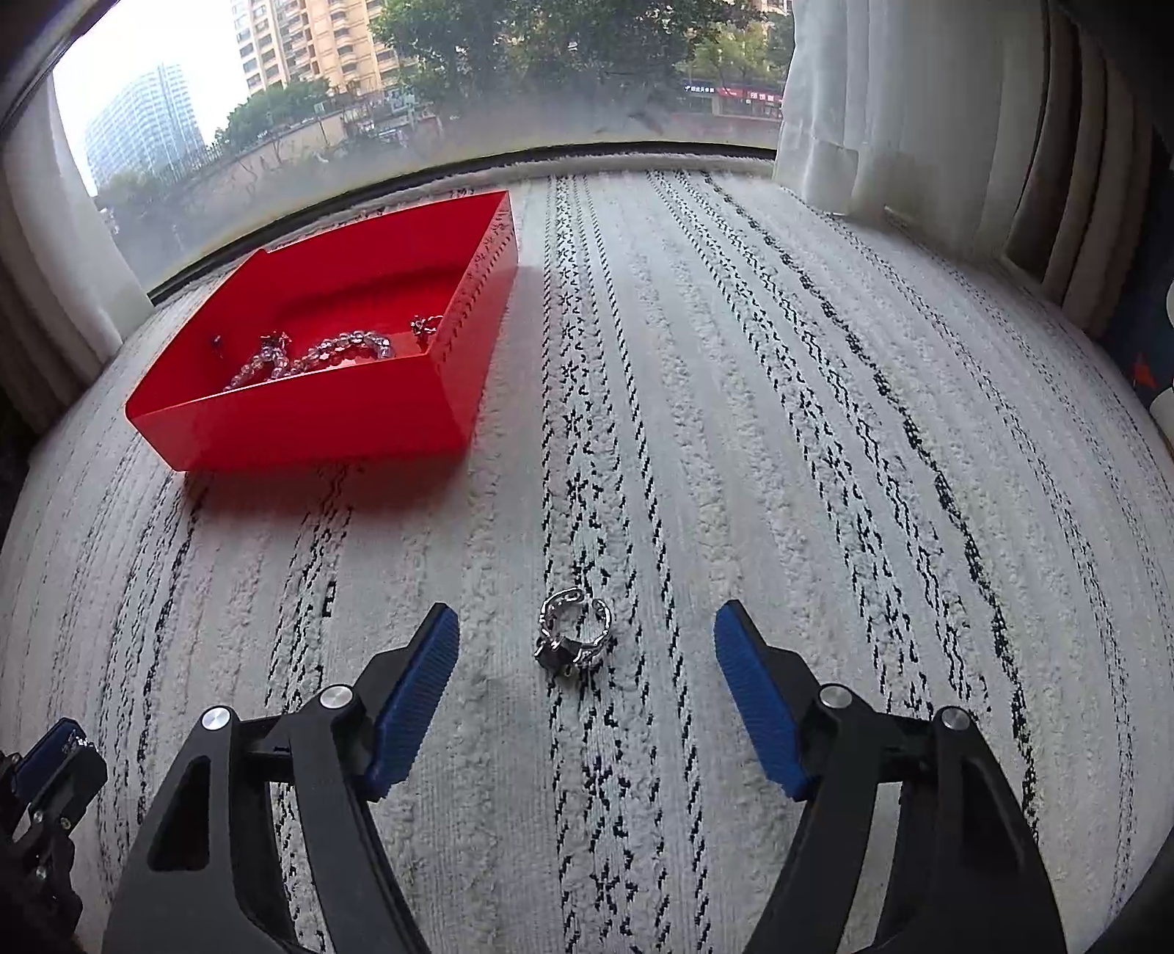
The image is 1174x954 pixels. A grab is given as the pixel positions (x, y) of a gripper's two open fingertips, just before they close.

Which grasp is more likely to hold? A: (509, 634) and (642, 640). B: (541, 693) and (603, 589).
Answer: A

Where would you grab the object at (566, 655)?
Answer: [[512, 630], [636, 647]]

